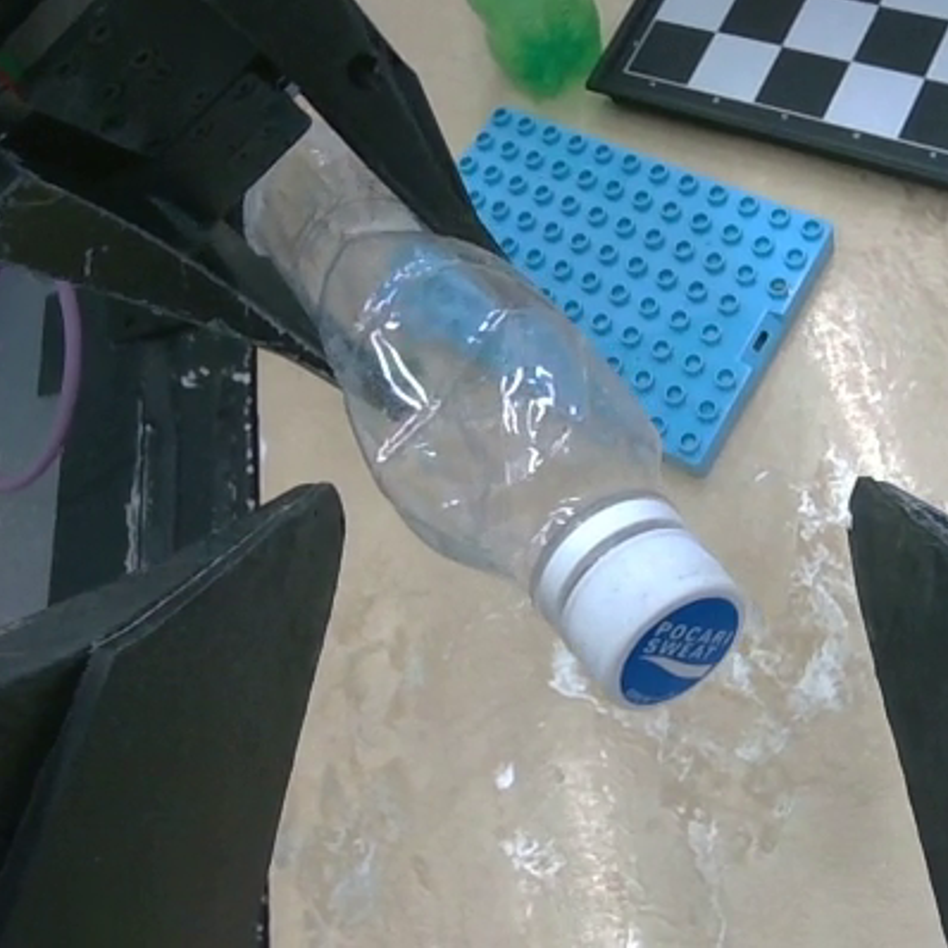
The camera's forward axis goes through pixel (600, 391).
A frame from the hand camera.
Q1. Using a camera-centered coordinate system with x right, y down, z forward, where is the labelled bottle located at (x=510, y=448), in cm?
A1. (-1.7, 1.1, 17.7)

